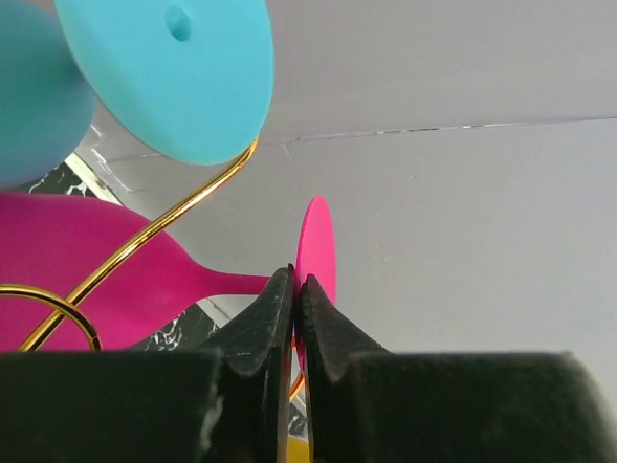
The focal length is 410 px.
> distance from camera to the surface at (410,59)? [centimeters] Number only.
27.7
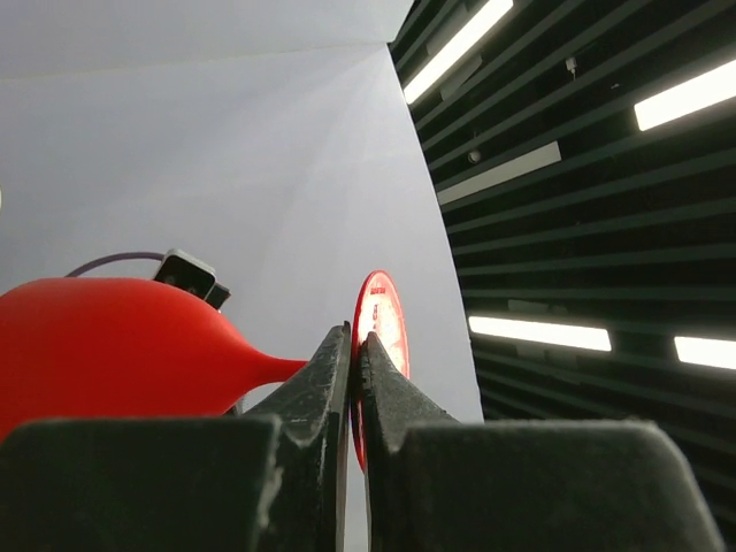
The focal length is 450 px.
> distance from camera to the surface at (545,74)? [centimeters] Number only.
204.5
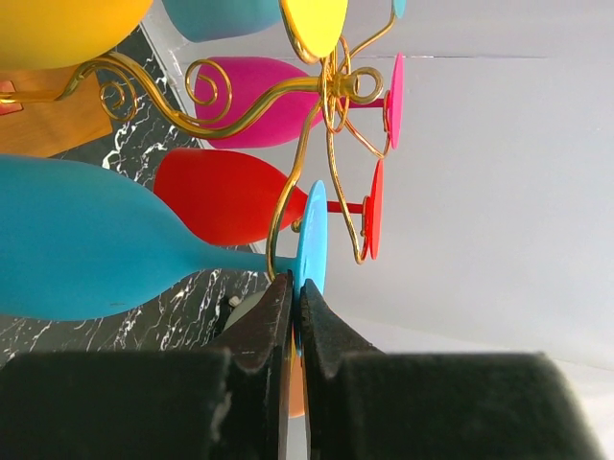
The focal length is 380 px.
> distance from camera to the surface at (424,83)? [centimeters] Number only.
49.3
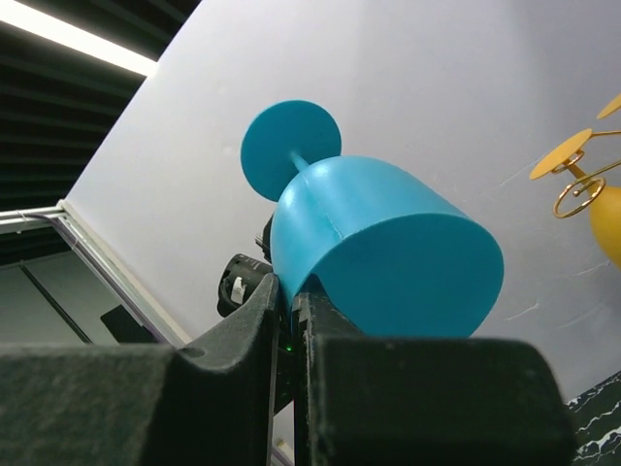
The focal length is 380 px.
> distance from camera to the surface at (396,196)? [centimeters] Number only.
13.8
